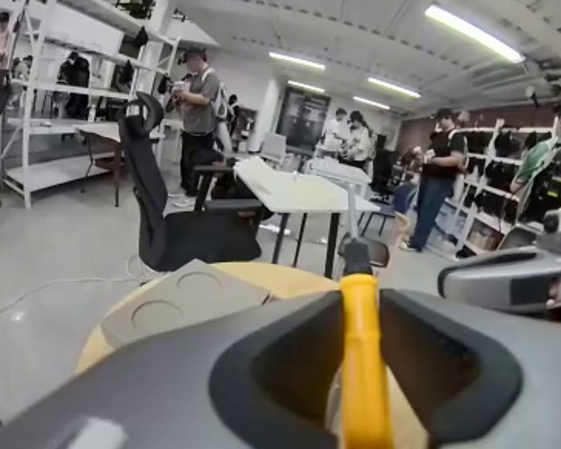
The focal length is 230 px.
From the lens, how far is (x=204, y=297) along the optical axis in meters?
0.441

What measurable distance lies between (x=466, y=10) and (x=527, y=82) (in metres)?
1.351

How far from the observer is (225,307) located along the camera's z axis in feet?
1.402

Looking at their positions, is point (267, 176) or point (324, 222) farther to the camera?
point (324, 222)

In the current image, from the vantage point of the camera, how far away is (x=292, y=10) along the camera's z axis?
2.767m

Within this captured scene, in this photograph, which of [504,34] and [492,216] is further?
[492,216]

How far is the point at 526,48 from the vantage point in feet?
3.840

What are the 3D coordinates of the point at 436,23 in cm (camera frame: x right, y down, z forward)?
(180.6, -249.2, 177.7)

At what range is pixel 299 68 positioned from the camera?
4.446 m

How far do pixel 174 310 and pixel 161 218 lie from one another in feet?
2.300

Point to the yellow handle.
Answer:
[364, 397]

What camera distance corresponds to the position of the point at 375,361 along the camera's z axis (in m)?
0.101

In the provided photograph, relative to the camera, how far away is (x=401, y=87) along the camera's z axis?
146.54 inches

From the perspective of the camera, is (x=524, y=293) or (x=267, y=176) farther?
(x=267, y=176)

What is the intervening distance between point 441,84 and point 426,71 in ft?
1.423

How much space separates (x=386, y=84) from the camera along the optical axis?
3827 mm

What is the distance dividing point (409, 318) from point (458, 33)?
3.582 meters

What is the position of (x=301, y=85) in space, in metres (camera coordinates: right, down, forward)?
(0.336, -3.120, 4.723)
